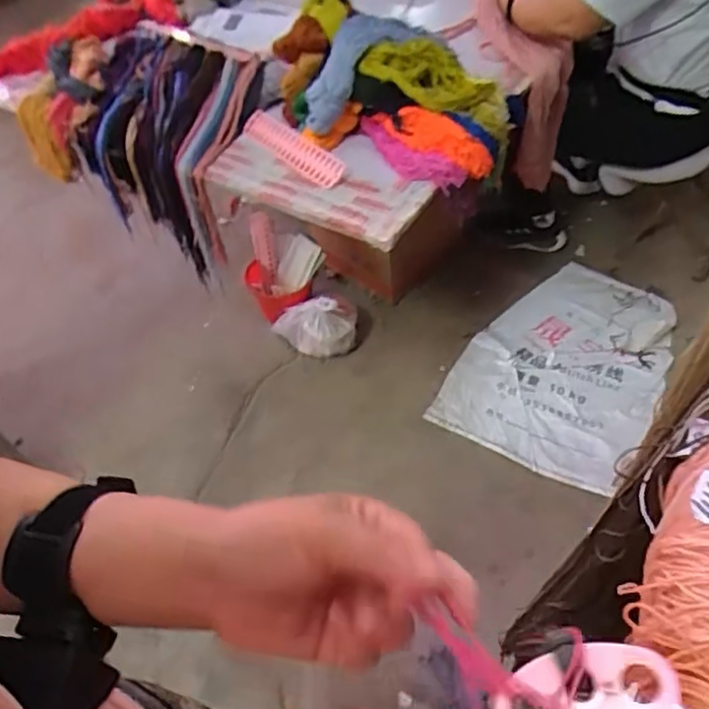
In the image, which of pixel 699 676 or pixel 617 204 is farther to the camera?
pixel 617 204

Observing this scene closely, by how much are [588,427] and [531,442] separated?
0.472 ft

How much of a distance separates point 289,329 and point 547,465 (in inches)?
30.06

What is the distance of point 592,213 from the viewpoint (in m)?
1.97

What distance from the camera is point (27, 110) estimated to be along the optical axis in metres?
1.43

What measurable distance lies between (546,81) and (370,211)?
66.8cm

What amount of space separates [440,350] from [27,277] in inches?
53.63

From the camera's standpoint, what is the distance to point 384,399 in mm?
1645

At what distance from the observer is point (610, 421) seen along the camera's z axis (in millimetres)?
1478

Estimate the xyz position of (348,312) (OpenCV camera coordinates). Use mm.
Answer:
(-17, -109, 1630)

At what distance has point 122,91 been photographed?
1.34 meters

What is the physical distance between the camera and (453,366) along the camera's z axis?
1644 millimetres

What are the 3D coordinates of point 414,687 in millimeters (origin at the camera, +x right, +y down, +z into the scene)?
(106, 595, 1112)

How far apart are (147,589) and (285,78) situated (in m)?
1.22

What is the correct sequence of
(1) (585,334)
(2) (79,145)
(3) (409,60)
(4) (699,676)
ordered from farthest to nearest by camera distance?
1. (1) (585,334)
2. (2) (79,145)
3. (3) (409,60)
4. (4) (699,676)

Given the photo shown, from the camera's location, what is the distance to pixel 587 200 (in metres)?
1.99

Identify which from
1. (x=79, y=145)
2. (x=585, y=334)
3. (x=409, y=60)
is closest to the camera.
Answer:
(x=409, y=60)

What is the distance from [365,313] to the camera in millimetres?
1888

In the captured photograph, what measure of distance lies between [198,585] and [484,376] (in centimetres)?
143.0

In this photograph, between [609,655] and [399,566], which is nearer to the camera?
[609,655]

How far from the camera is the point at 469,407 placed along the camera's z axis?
156.5 centimetres

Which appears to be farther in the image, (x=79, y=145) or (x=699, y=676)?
(x=79, y=145)

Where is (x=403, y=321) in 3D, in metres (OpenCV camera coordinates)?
(0.136, -0.092, 1.745)
